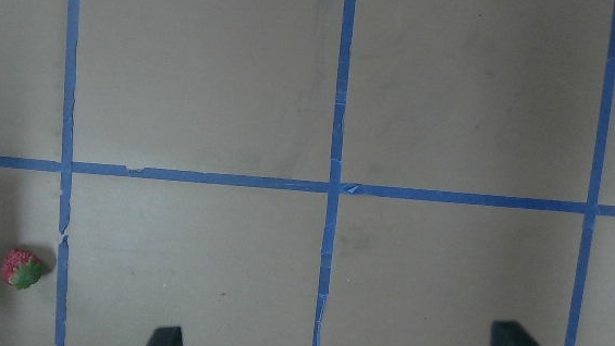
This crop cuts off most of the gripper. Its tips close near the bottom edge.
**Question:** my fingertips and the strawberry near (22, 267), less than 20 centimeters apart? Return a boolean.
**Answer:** False

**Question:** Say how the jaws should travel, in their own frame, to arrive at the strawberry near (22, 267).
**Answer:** 25.6 centimeters to the left, then 7.1 centimeters down, then 27.6 centimeters forward

